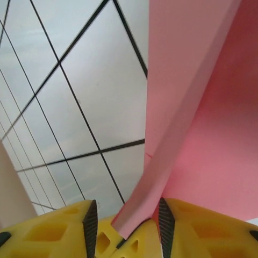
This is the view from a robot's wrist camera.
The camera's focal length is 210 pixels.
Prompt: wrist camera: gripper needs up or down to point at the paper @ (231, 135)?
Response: up

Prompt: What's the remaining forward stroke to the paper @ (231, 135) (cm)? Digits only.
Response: 3.1

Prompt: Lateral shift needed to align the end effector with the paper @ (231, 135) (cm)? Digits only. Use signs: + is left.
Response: -5.5

